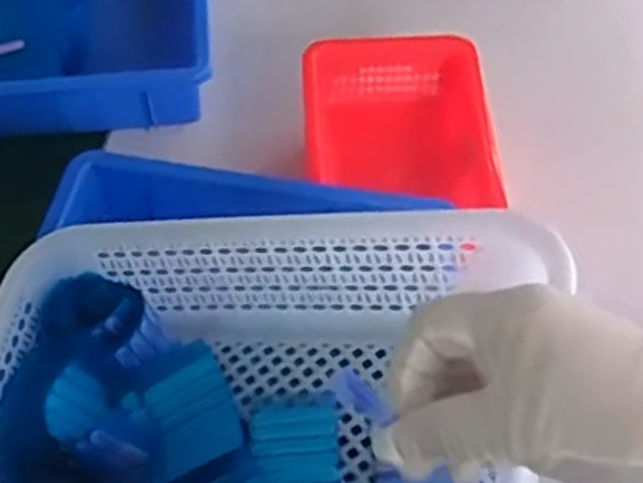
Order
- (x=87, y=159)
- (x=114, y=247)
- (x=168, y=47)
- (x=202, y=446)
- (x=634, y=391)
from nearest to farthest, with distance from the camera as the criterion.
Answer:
(x=634, y=391)
(x=202, y=446)
(x=114, y=247)
(x=87, y=159)
(x=168, y=47)

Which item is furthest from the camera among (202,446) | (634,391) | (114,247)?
(114,247)

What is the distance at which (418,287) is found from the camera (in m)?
0.558

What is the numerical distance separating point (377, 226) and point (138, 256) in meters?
0.168

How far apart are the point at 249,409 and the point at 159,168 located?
206 millimetres

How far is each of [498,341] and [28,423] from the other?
35.9 cm

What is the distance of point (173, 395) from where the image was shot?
578 millimetres

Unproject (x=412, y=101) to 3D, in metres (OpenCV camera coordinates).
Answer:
(0.084, -0.131, 0.877)

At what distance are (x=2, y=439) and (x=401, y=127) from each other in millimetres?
484

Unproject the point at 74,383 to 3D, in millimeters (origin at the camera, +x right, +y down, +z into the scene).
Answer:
(-161, 93, 576)

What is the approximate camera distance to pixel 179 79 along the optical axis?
0.836m

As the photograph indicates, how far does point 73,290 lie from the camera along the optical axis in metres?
0.602

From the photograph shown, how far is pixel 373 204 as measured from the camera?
25.92 inches

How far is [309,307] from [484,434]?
27.7 cm

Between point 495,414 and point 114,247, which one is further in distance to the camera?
point 114,247

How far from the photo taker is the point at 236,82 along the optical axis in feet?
3.136

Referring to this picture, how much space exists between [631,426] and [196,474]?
0.982 ft

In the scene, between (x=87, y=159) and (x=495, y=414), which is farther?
(x=87, y=159)

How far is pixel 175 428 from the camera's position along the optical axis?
55.6 cm

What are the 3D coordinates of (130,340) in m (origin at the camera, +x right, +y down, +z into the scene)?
(-0.122, 0.063, 0.566)

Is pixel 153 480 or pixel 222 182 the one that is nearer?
pixel 153 480

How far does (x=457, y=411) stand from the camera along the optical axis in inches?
13.26

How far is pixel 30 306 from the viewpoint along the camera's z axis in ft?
1.946
